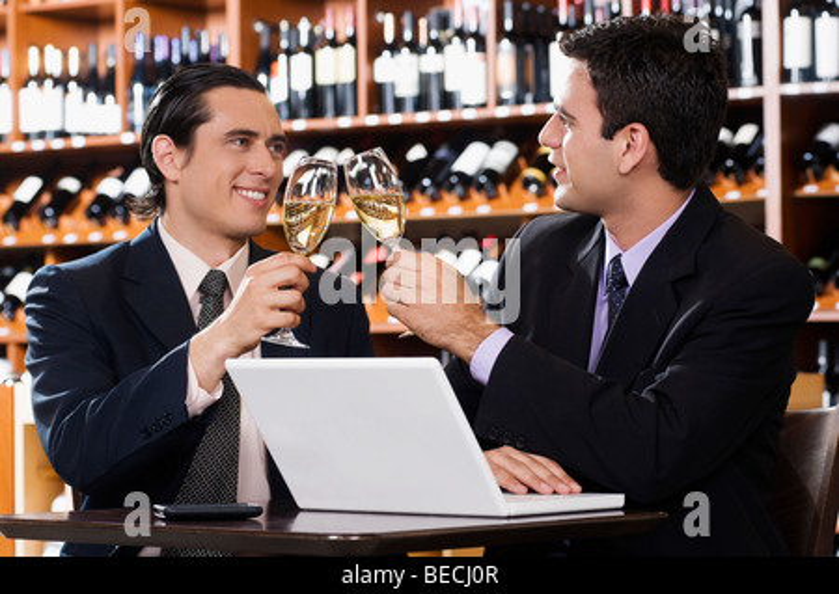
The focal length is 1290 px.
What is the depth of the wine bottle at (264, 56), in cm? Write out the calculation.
Endpoints: (263, 21), (264, 88)
Physical size ≈ 24.8 cm
Size in pixels = √((264 − 263)² + (88 − 21)²) = 67 px
Depth = focal length × physical size ÷ size in pixels = 1290 × 24.8 ÷ 67 = 477.5 cm
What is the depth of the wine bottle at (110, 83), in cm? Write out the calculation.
Endpoints: (111, 43), (110, 134)
Physical size ≈ 35.1 cm
Size in pixels = √((111 − 110)² + (134 − 43)²) = 91 px
Depth = focal length × physical size ÷ size in pixels = 1290 × 35.1 ÷ 91 = 497.6 cm
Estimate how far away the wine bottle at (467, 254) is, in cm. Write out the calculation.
Endpoints: (469, 236), (467, 278)
Physical size ≈ 14.3 cm
Size in pixels = √((469 − 467)² + (278 − 236)²) = 42 px
Depth = focal length × physical size ÷ size in pixels = 1290 × 14.3 ÷ 42 = 439.2 cm
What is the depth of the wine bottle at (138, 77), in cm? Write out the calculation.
Endpoints: (141, 33), (136, 133)
Physical size ≈ 38.4 cm
Size in pixels = √((141 − 136)² + (133 − 33)²) = 100 px
Depth = focal length × physical size ÷ size in pixels = 1290 × 38.4 ÷ 100 = 495.4 cm
